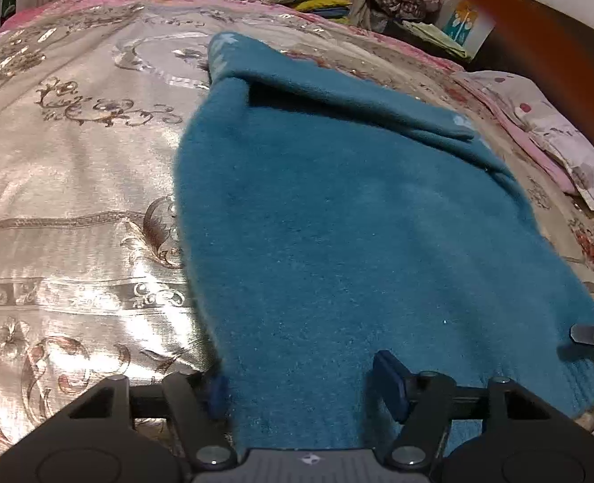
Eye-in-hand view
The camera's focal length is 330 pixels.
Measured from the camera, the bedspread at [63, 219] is 16.8 centimeters away.
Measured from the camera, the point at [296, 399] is 13.8 centimeters away.
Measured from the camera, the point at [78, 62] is 31.4 centimeters away.
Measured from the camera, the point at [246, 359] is 14.2 centimeters away.
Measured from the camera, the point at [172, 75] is 33.1 centimeters away.
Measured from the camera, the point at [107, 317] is 14.2 centimeters away.
